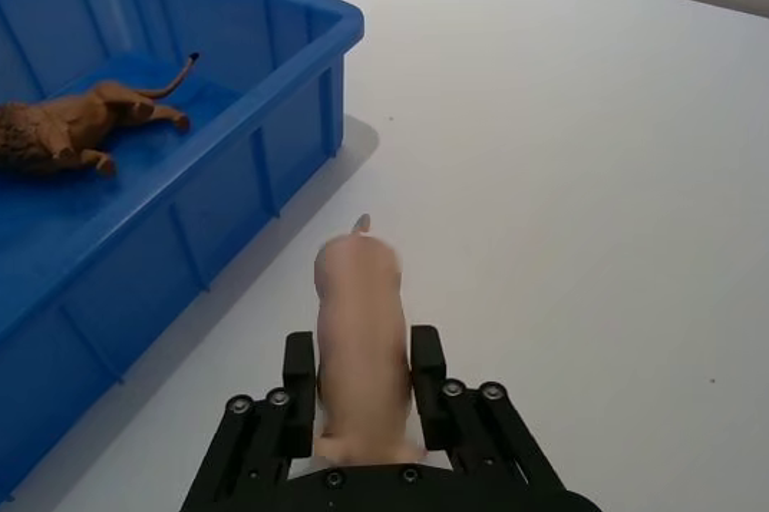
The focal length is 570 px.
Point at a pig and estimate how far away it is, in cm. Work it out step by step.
Position in the image: (360, 303)
Edges: (317, 343), (407, 338)
Size in pixels = sqrt((407 - 317)^2 + (343 - 338)^2) = 90 px
True size ≈ 2.7 cm
Distance = focal length * true size / size in pixels = 570 * 2.7 / 90 = 17.1 cm
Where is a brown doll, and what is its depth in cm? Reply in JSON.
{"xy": [56, 129], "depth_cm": 25.7}
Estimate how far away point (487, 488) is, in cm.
10.7
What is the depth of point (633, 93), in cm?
31.5
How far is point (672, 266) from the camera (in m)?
0.239
